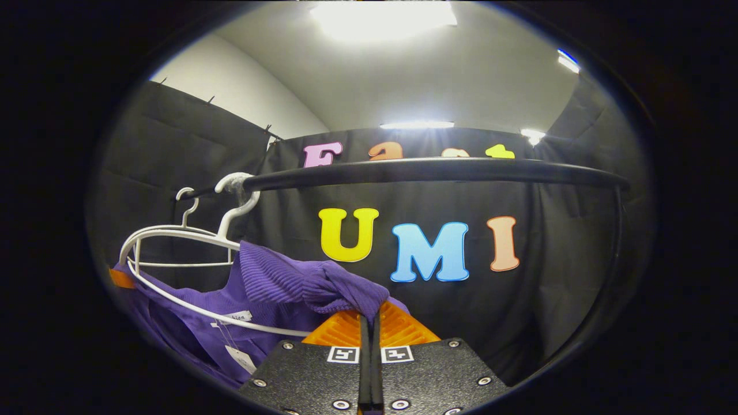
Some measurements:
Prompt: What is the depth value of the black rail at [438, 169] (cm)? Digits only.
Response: 11.9

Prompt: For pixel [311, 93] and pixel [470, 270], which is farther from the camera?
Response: pixel [311, 93]

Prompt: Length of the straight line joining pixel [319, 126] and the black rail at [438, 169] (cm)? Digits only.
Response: 330.6

